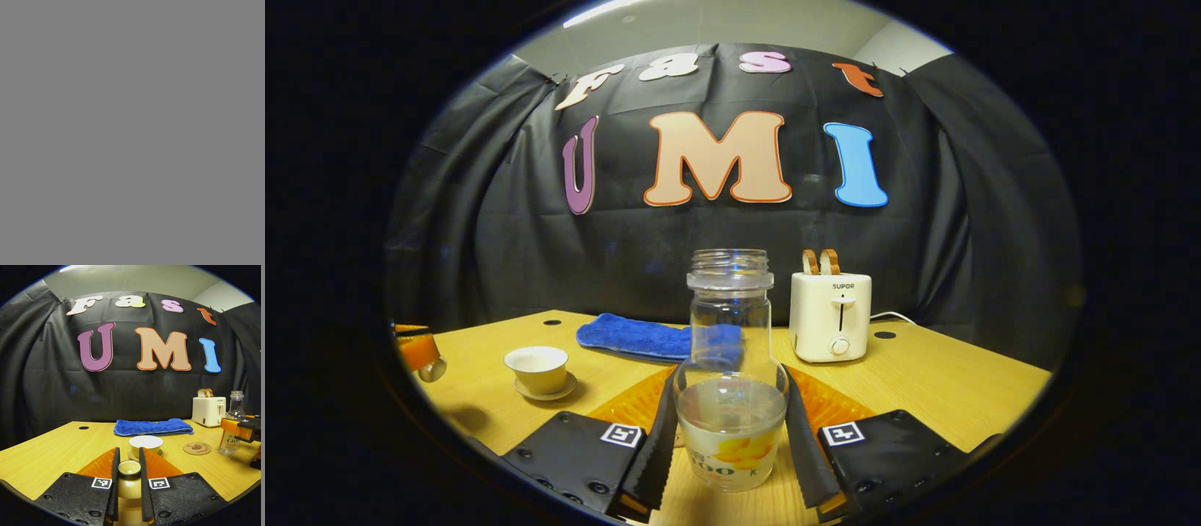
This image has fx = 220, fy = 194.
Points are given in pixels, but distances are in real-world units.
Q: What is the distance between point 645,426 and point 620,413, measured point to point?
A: ~1.7 centimetres.
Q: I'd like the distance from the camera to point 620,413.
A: ~7.4 centimetres.
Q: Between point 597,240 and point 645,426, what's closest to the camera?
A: Point 645,426.
